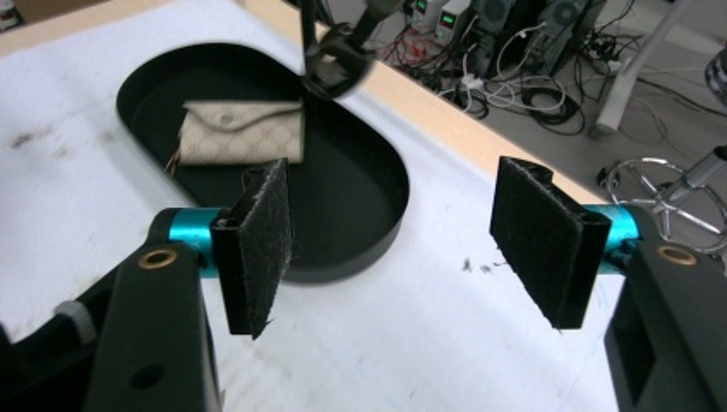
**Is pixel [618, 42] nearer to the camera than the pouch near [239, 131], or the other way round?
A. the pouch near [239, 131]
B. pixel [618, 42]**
A

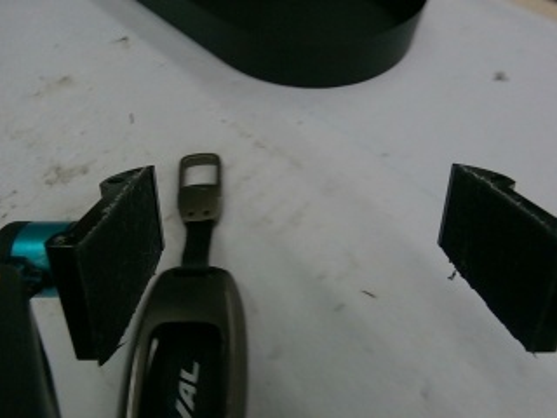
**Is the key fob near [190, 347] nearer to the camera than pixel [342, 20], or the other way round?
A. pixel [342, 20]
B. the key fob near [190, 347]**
B

